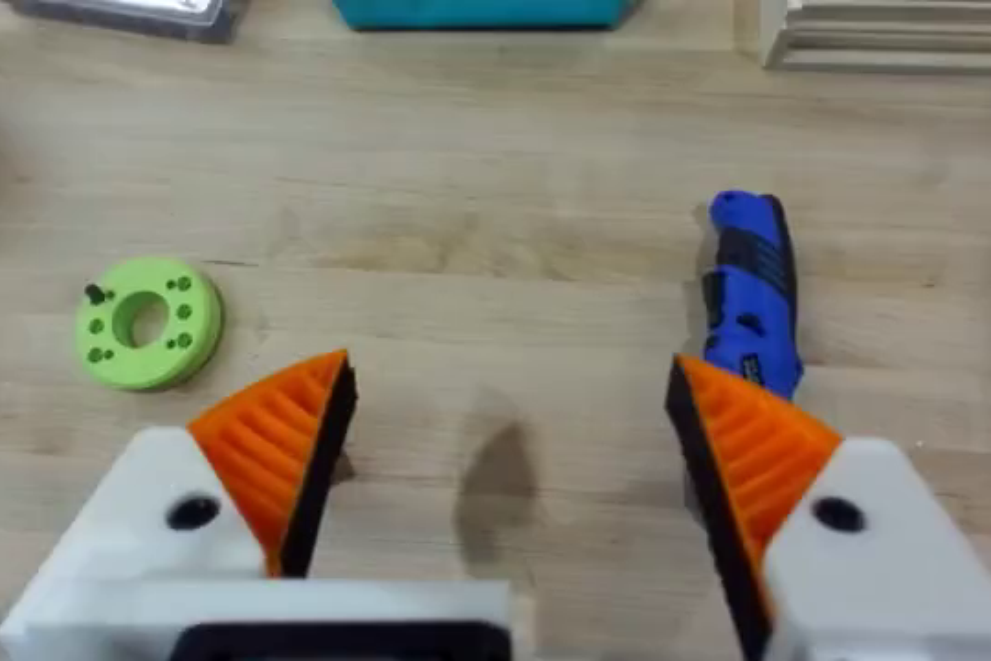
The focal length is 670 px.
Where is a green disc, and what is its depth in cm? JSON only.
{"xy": [147, 322], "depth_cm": 44.7}
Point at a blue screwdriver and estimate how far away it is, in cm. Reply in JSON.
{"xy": [751, 292], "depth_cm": 39.3}
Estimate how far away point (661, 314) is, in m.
0.430
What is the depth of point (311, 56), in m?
0.510
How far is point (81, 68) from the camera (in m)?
0.520
